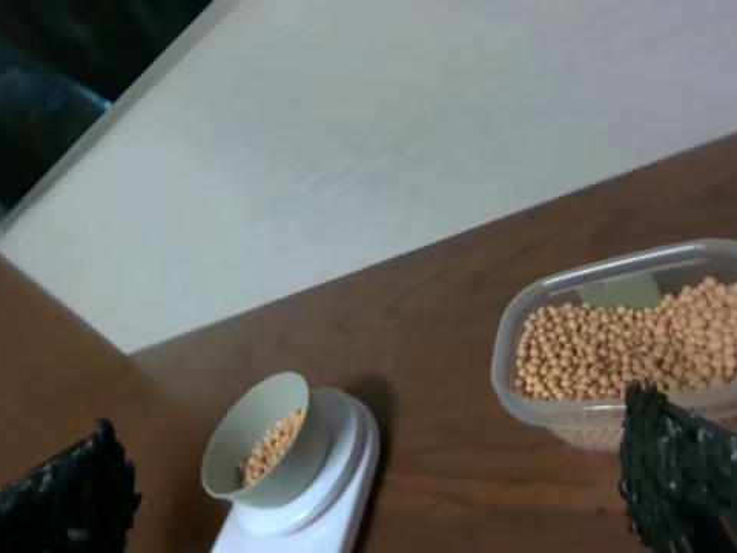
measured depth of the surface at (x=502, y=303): 19.0 inches.
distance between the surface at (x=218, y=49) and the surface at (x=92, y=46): 11.6 inches.
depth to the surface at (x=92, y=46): 28.0 inches.
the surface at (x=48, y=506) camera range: 2.9 inches.
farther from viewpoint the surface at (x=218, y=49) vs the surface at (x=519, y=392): The surface at (x=218, y=49).
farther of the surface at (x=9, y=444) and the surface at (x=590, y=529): The surface at (x=9, y=444).
